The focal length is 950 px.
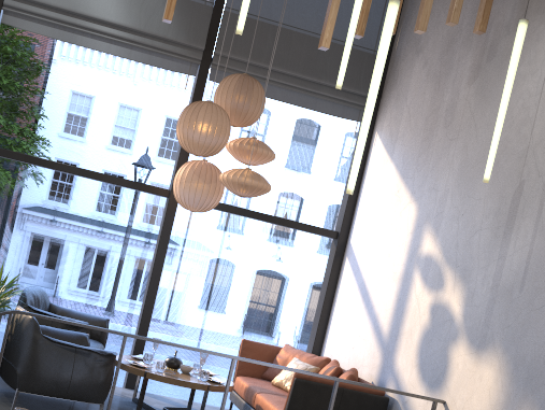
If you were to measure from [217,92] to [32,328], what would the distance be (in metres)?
2.76

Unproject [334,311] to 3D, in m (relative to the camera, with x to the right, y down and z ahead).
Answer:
(0.64, 1.10, 9.79)

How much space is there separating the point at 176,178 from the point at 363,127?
391 cm

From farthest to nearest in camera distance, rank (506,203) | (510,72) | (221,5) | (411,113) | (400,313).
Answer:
(221,5) → (411,113) → (400,313) → (506,203) → (510,72)

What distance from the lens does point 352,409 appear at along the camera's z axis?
25.0 ft

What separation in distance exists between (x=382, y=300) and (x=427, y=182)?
1.15 m

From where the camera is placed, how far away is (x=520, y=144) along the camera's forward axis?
6749 mm

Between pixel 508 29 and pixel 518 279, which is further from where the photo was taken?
pixel 508 29

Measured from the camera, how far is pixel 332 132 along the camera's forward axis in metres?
27.8

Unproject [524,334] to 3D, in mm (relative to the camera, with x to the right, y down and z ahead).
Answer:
(1592, 818, 6029)

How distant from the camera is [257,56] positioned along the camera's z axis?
973cm

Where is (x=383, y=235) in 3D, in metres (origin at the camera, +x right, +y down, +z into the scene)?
(1.04, 0.29, 8.97)

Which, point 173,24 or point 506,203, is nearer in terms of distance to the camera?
point 506,203

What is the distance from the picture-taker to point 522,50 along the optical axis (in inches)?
280

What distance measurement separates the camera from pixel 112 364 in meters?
7.39

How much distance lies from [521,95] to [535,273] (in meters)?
1.49

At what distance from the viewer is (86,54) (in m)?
26.2

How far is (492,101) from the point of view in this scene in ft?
24.2

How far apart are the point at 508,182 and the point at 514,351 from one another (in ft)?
4.25

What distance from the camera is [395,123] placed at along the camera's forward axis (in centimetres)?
945

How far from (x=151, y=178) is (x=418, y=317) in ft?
64.1

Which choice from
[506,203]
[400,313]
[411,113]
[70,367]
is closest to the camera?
[506,203]

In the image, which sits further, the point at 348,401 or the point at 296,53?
the point at 296,53
